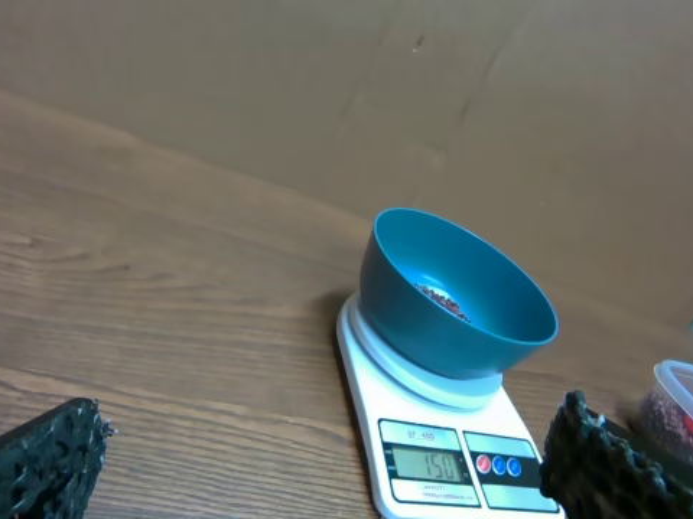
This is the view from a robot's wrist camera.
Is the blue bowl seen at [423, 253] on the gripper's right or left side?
Confirmed: right.

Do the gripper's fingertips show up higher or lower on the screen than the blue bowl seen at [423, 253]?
The gripper's fingertips are lower in the photo.

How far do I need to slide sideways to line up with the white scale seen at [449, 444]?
3.2 inches right, approximately.

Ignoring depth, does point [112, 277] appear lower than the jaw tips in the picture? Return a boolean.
False.

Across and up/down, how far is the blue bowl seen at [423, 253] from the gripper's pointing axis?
The gripper should go 3.4 inches right and 4.8 inches down.

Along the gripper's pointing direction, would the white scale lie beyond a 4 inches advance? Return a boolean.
true

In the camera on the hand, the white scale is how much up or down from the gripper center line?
Just 7.4 inches down.

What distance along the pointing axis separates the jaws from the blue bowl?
Still 13.4 inches.

